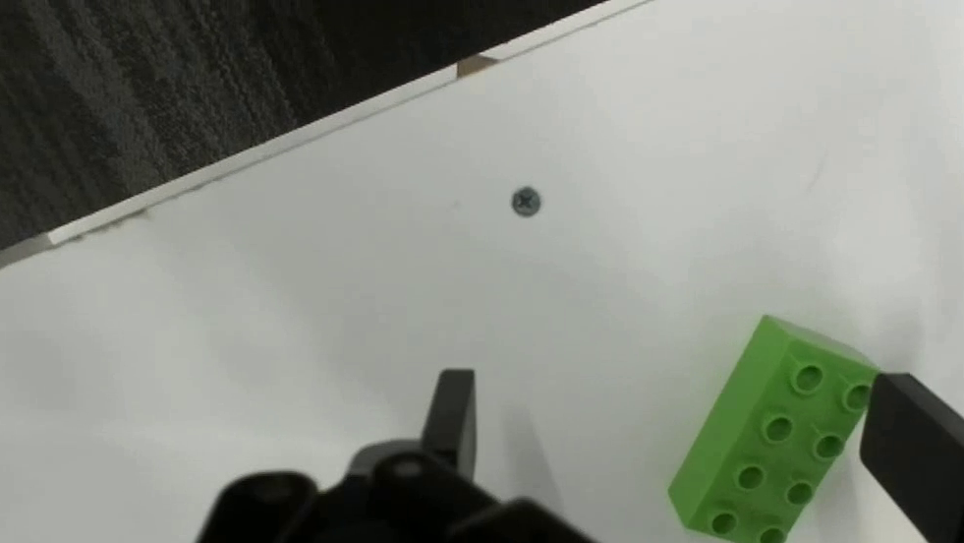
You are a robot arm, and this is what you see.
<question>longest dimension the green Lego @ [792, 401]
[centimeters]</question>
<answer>around 6.5 centimeters</answer>
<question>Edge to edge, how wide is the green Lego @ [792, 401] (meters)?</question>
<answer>My estimate is 0.037 meters.</answer>
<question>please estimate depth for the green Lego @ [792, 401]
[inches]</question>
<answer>The camera is 7.8 inches from the green Lego @ [792, 401].</answer>
